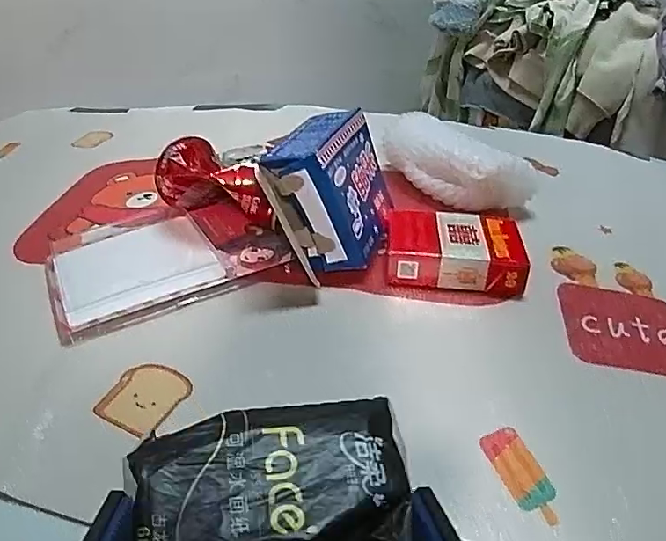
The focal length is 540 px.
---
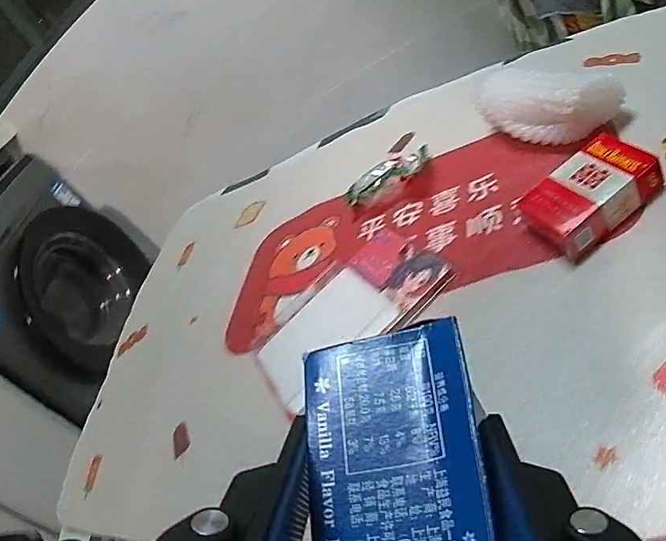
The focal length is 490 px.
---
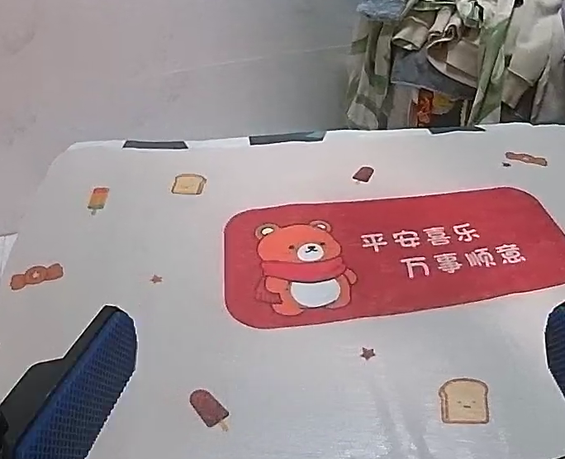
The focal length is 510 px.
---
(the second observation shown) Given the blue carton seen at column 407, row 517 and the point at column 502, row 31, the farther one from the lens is the point at column 502, row 31.
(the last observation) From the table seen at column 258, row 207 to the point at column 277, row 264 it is 99 millimetres.
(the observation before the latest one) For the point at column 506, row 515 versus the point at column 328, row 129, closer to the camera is the point at column 506, row 515.
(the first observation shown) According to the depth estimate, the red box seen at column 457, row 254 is 320 millimetres from the camera.
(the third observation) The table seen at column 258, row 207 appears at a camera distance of 592 millimetres.
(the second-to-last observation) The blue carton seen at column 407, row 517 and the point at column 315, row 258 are 376 millimetres apart.
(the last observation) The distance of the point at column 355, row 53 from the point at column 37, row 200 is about 961 millimetres.
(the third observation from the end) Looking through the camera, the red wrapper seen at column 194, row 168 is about 361 millimetres away.
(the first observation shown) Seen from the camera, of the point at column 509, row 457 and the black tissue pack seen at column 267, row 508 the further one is the point at column 509, row 457.
